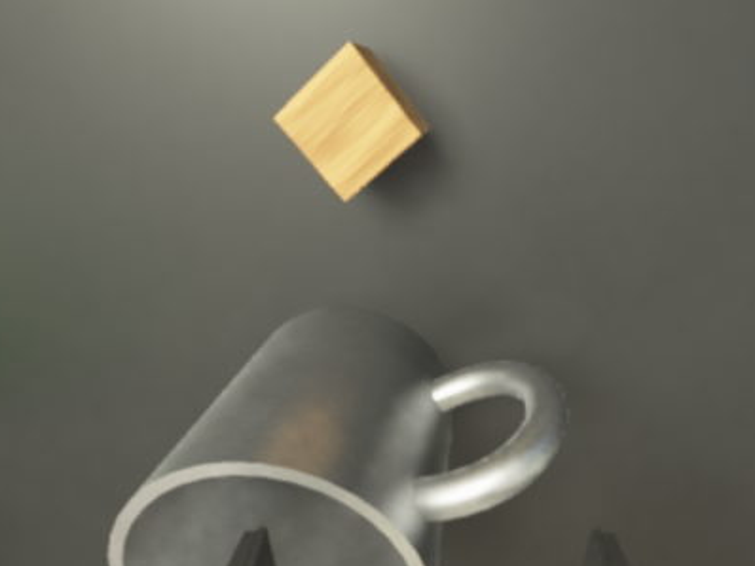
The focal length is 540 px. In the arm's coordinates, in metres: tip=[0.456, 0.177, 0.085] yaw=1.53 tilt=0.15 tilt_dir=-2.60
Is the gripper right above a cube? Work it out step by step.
Cube: at (351, 120)
Where the gripper would land: (447, 400)
Gap right in the image ~ -0.023 m
Gap up in the image ~ 0.092 m
Image right, in the arm's axes = (cos(yaw), sin(yaw)) = (cos(1.53), sin(1.53)) = (0.041, 0.999)
Image up, in the arm's axes = (-sin(yaw), cos(yaw)) = (-0.999, 0.041)
Move = gap right * image right + gap up * image up = -0.023 * (0.041, 0.999) + 0.092 * (-0.999, 0.041) = (-0.093, -0.019) m
Target = tip + move = (0.456, 0.177) + (-0.093, -0.019) = (0.363, 0.158) m
Length of the move = sqrt((-0.093)**2 + (-0.019)**2) = 0.095 m
Lined up (within 0.02 m)? 0.095 >= 0.02, so no
